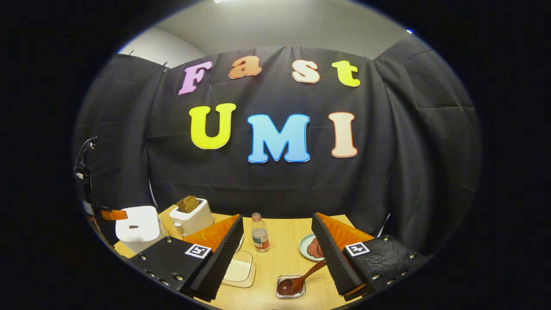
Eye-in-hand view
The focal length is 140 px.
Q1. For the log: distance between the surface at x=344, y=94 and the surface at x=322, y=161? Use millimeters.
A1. Close to 509 mm.

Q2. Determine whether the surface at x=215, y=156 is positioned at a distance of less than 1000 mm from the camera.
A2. Yes

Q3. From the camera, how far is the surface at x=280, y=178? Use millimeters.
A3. It's roughly 766 mm from the lens.

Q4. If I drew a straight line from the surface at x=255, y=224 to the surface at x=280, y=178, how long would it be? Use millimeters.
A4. 389 mm

